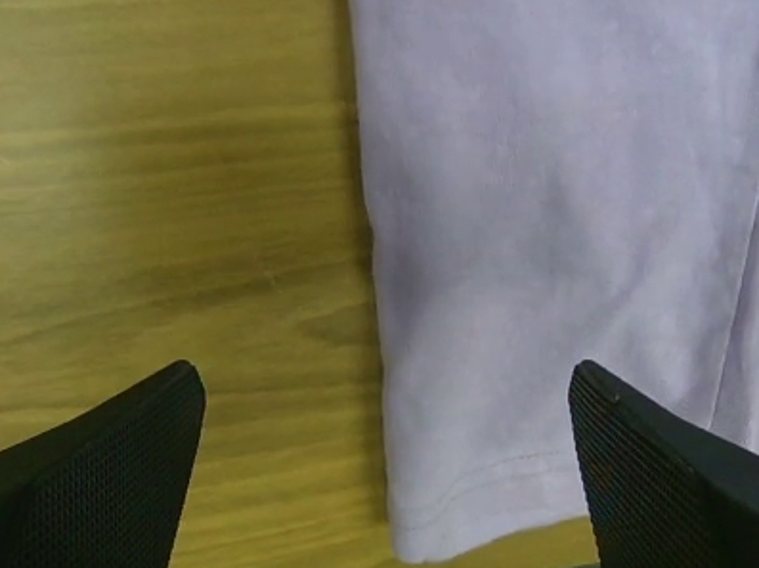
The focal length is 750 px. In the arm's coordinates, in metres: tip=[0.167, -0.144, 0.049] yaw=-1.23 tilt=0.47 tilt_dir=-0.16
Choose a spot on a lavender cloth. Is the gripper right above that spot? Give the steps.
Lavender cloth: pixel (660, 44)
Going straight down, the gripper lands at: (347, 270)
Offset right in the image ≈ 0.078 m
Offset up in the image ≈ 0.052 m
Image right, in the arm's axes = (cos(yaw), sin(yaw)) = (cos(-1.23), sin(-1.23)) = (0.334, -0.942)
Image up, in the arm's axes = (-sin(yaw), cos(yaw)) = (0.942, 0.334)
Move = offset right * image right + offset up * image up = 0.078 * (0.334, -0.942) + 0.052 * (0.942, 0.334) = (0.075, -0.056) m
Target = tip + move = (0.167, -0.144) + (0.075, -0.056) = (0.242, -0.200) m
Length of the move = sqrt(0.075^2 + (-0.056)^2) = 0.094 m
Lined up (within 0.02 m)? 0.094 >= 0.02, so no
